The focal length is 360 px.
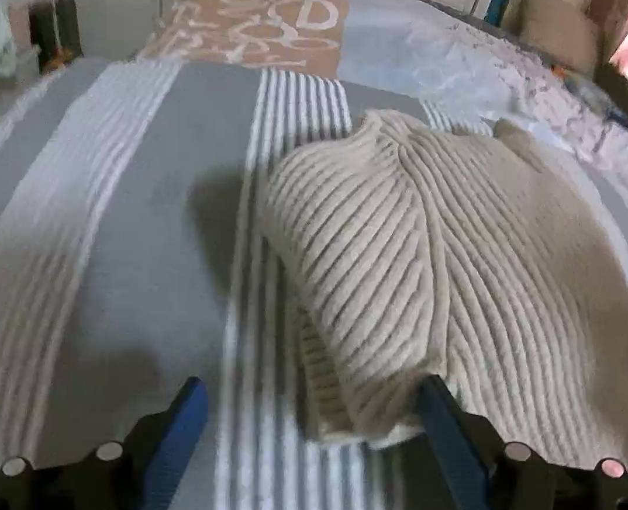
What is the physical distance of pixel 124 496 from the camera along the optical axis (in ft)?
0.185

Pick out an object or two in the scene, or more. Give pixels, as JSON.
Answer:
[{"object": "cream ribbed sweater", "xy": [428, 280]}]

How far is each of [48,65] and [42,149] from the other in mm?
2061

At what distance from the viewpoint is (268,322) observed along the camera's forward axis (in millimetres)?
184

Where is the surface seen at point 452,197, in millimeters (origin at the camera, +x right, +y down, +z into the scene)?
(73, -31, 180)

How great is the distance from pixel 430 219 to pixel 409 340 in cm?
6.7

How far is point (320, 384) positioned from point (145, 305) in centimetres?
10.0

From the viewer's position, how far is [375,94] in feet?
1.212

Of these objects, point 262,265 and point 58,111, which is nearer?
point 262,265

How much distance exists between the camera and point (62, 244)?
0.184 m

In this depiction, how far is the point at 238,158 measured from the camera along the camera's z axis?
0.849 ft

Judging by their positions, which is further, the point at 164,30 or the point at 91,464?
the point at 164,30

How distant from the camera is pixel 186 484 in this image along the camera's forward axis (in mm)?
126

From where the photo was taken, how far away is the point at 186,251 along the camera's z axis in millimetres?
200

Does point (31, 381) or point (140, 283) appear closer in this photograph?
point (31, 381)

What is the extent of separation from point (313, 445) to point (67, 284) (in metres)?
0.159

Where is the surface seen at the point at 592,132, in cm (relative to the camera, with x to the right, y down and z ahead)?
(98.8, -46.3, 94.5)

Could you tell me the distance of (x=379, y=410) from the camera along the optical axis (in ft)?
0.383
